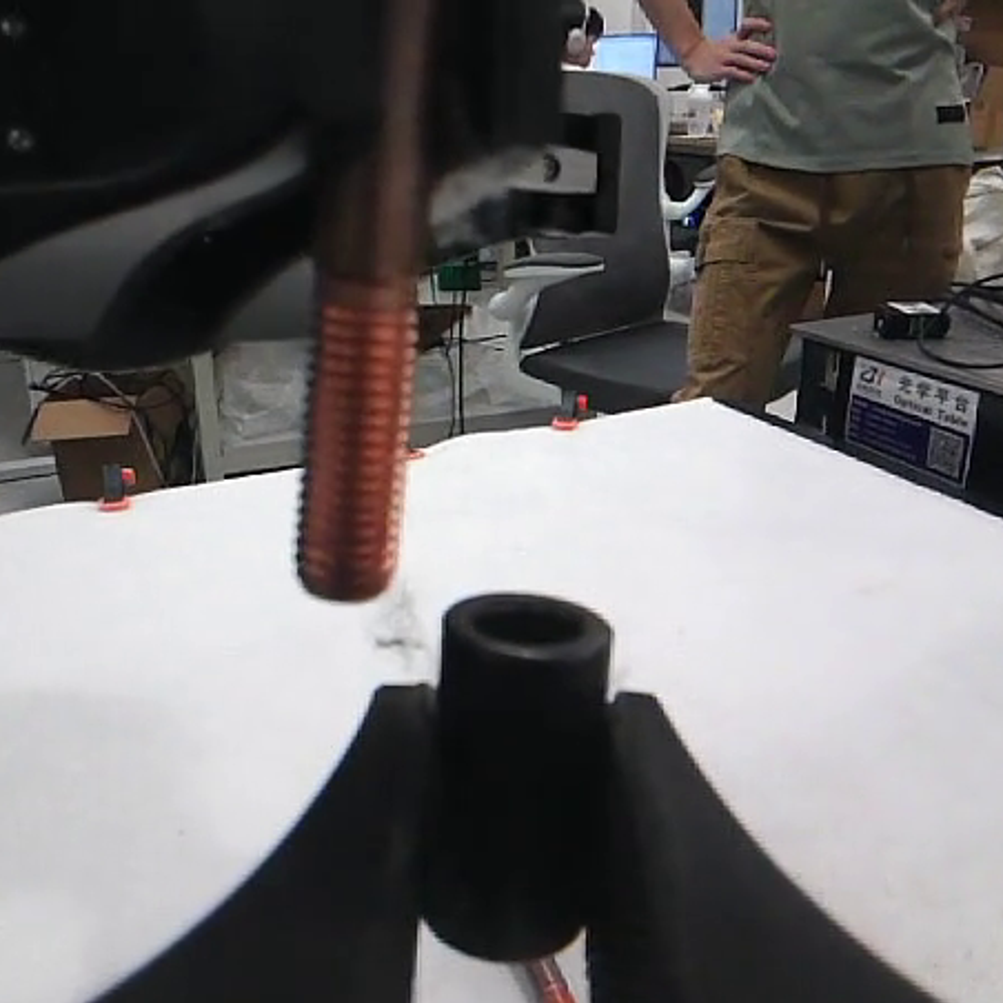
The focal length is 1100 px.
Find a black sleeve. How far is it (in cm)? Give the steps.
Location: (522, 764)
Endpoints: (506, 962), (535, 595)
Apparent size = sqrt((535 - 506)^2 + (962 - 595)^2) = 368 px
Real size: about 3.8 cm
Depth = focal length * real size / apparent size = 1100 * 3.8 / 368 = 11.4 cm
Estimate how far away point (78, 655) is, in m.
0.54
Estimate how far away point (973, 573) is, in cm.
62.9
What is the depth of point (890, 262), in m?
1.70
